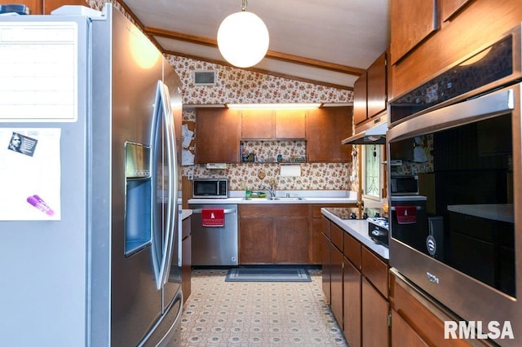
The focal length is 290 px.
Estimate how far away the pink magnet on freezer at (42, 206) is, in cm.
87.4
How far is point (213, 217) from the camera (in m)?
3.95
